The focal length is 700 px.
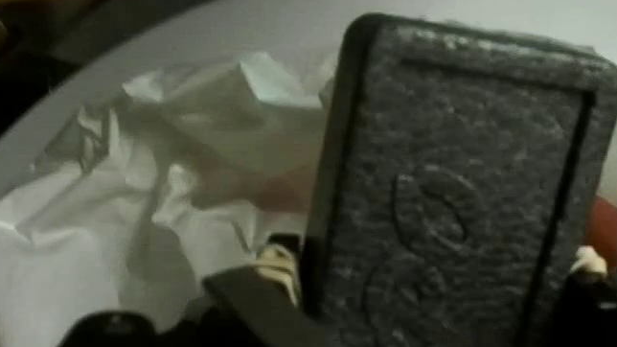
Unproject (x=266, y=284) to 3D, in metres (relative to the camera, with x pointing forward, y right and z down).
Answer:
(0.129, -0.008, 0.020)

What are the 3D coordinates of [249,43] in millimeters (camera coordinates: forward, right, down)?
(338, -29, -63)

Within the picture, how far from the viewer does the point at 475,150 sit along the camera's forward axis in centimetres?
13.5

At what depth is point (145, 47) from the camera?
37.4 cm

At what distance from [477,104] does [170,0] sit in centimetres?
166.9

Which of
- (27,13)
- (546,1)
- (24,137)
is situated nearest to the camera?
(546,1)

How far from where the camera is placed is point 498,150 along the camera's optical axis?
0.445 ft

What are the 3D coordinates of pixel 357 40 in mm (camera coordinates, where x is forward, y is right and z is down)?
(136, 9, -26)

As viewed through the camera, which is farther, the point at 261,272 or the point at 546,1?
the point at 546,1

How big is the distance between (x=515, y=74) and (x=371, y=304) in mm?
52

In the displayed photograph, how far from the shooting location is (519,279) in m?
0.140

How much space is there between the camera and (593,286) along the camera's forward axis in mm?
140

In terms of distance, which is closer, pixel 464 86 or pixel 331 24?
pixel 464 86

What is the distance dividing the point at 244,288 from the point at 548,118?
0.215 ft

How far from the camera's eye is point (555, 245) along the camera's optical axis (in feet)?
0.451

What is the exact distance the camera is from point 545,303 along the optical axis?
0.141 metres

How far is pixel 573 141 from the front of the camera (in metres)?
0.136

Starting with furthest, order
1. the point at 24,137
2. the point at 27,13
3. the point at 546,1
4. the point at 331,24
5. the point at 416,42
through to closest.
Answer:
the point at 27,13 → the point at 24,137 → the point at 331,24 → the point at 546,1 → the point at 416,42

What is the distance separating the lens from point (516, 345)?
0.143 metres

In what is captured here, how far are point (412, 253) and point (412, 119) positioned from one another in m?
0.026

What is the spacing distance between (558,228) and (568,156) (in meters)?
0.014

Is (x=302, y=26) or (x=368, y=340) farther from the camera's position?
(x=302, y=26)
